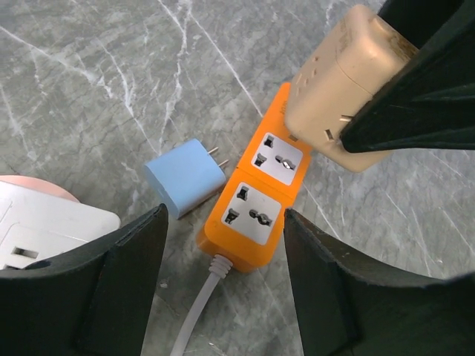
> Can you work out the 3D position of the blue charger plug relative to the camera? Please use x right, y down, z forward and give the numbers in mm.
-36, -2, 196
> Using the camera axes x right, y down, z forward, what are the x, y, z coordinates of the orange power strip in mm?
16, 10, 203
